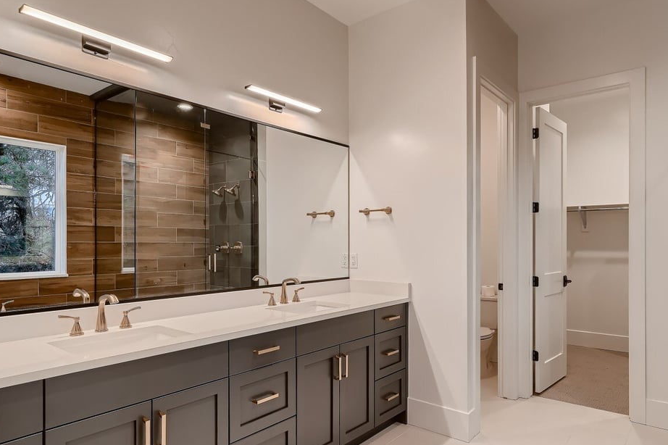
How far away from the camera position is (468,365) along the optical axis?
2.63 metres

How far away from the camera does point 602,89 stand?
3056 millimetres

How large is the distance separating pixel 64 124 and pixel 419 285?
2105 mm

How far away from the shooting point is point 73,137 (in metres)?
1.92

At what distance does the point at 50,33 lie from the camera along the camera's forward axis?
1.86 m

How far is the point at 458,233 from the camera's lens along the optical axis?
106 inches

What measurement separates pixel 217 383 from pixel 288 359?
397mm

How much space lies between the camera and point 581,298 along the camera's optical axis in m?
4.83

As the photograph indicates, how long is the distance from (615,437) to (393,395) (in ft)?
4.53

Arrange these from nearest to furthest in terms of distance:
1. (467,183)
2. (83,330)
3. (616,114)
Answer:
(83,330)
(467,183)
(616,114)

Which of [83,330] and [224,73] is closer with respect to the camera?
[83,330]

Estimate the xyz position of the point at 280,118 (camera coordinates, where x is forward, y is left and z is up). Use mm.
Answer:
(2852, 337, 654)

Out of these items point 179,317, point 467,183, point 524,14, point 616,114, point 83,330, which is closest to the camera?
point 83,330

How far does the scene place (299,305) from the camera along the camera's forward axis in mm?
2662

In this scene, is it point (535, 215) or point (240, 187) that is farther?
point (535, 215)

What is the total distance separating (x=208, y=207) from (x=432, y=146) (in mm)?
1444

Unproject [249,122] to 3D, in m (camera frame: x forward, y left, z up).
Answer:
(2.65, 0.49, 0.58)

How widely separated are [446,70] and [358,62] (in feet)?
2.51

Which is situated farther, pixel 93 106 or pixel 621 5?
pixel 621 5

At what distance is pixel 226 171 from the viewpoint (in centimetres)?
251

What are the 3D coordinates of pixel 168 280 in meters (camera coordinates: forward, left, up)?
(2.21, 0.82, -0.29)

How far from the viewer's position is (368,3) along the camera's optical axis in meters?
3.06

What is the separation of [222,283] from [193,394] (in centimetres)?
84
